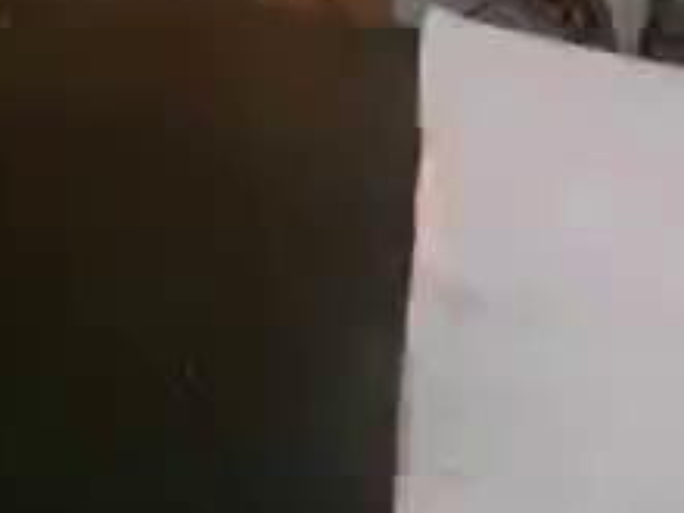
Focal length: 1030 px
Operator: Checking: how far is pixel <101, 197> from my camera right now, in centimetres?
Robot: 41.3
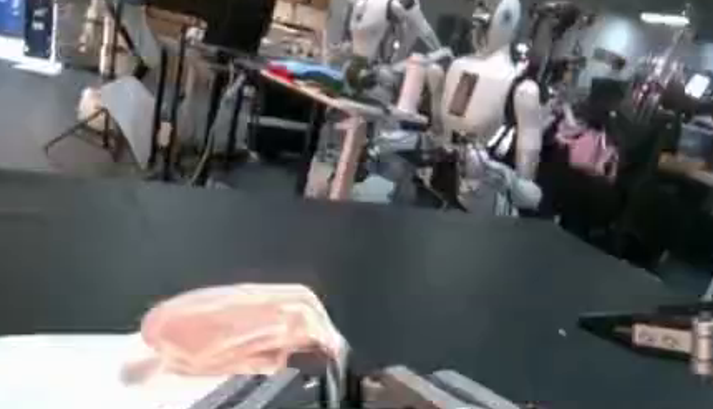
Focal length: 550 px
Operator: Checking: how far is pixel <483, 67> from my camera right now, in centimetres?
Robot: 213.9
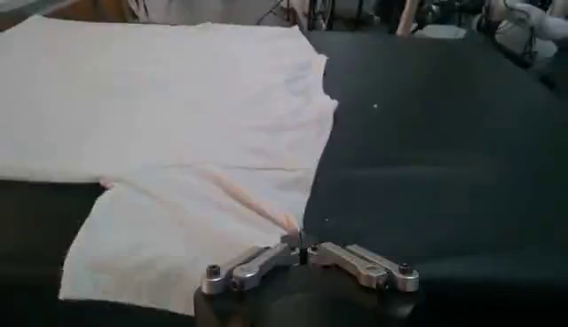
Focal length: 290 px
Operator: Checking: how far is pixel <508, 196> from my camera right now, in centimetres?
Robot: 29.7
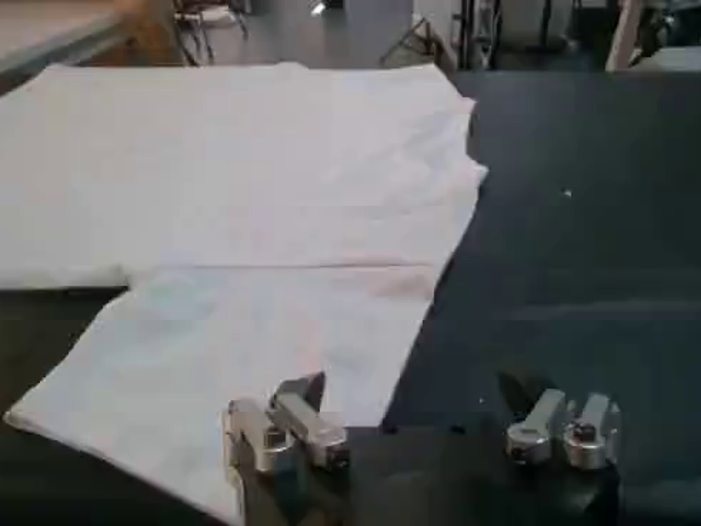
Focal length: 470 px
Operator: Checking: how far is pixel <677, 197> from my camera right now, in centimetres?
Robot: 36.3
